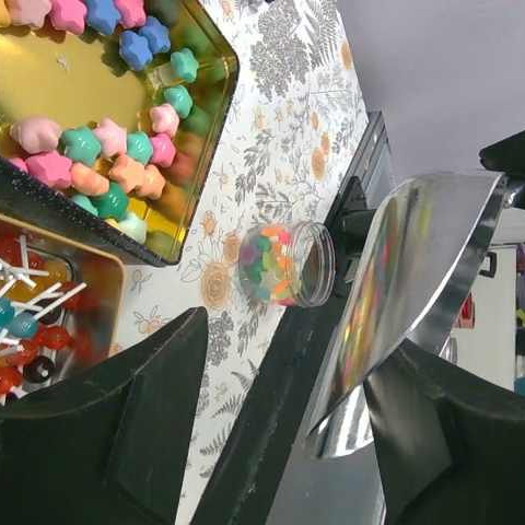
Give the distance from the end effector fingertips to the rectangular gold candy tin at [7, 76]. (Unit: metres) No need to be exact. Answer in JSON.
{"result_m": 0.20}
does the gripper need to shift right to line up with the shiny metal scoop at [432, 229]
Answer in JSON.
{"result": true}
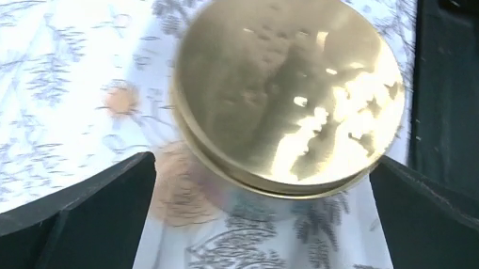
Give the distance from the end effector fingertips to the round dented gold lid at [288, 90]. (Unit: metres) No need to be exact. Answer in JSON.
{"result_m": 0.04}
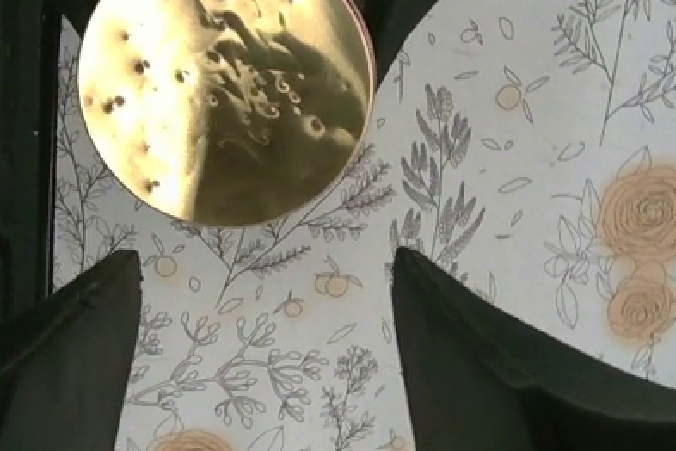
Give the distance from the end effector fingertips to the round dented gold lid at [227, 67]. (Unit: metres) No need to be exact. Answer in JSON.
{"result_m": 0.06}
